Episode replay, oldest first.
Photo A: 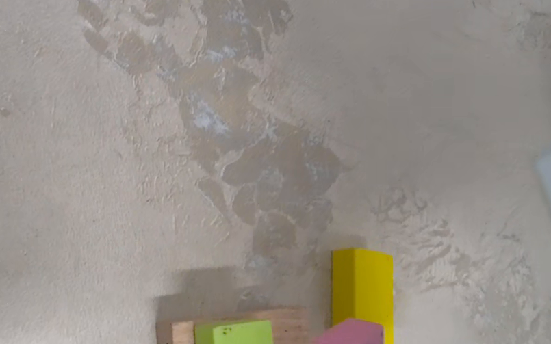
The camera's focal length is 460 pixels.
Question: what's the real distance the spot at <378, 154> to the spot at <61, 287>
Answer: Best guess: 8.3 in.

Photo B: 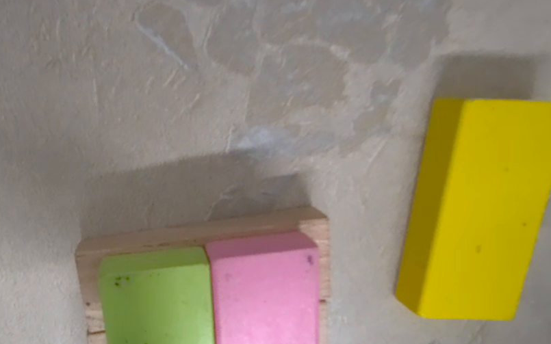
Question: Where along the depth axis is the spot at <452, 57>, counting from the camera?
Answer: It's roughly 6.3 in from the lens.

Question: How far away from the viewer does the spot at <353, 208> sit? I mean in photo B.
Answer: Depth: 6.3 in.

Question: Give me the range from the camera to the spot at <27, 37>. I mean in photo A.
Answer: 7.0 in.

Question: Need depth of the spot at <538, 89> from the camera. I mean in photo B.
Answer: 6.6 in from the camera.

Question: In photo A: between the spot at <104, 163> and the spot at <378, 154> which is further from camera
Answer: The spot at <378, 154> is more distant.

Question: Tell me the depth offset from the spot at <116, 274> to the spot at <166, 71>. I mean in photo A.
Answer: 1.6 in behind.

